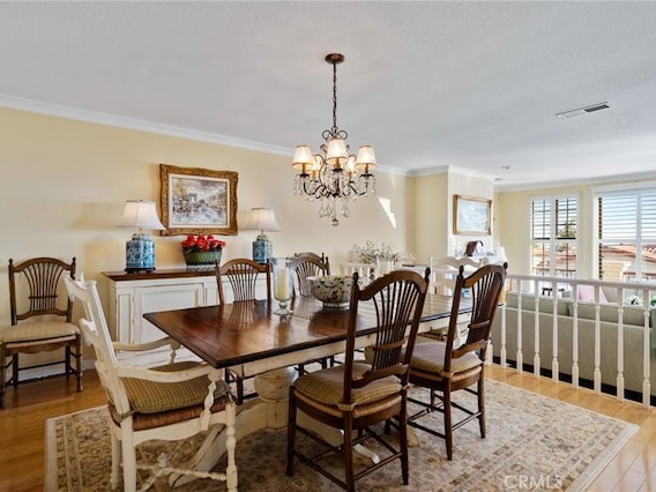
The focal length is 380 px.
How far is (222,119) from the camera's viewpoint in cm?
367

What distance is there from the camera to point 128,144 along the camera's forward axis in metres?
3.71

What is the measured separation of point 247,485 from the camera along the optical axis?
185 centimetres

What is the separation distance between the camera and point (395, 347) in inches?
70.6

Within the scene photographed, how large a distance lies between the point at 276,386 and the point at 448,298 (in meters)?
1.48

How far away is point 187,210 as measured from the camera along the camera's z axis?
13.3 feet

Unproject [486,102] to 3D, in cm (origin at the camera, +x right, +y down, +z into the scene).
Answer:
(135, -123, 329)

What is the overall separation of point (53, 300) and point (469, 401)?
3.56 metres

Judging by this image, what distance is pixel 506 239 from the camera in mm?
8297

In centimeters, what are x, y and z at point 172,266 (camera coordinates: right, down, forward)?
(-164, 21, 399)

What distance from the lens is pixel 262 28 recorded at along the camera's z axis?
2123 millimetres

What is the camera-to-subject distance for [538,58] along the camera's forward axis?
8.21 feet

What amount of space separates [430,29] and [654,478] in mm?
2633

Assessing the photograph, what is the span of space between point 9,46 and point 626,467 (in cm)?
429

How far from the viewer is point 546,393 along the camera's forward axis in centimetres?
302

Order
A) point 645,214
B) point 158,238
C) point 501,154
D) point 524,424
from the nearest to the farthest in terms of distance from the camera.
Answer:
point 524,424 < point 158,238 < point 501,154 < point 645,214

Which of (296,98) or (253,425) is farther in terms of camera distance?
(296,98)

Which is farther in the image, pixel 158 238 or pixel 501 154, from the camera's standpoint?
pixel 501 154

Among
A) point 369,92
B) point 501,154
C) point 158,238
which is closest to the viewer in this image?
point 369,92

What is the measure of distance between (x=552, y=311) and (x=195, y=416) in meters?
3.28

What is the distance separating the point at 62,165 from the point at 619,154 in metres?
6.53

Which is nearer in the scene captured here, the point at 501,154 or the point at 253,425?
the point at 253,425

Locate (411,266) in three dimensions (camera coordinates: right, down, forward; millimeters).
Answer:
(1210, 292, 5559)
